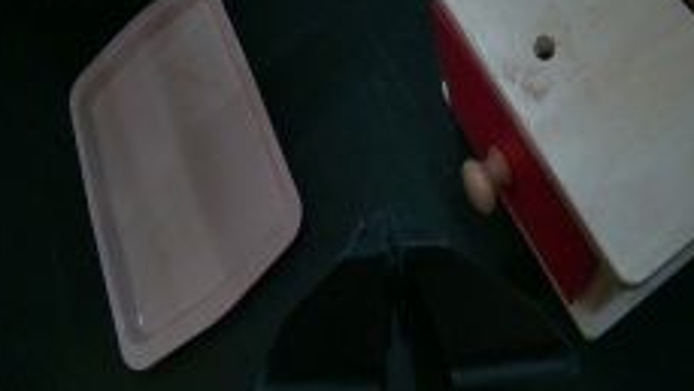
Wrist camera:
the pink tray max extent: 21.2 cm
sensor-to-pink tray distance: 33.9 cm
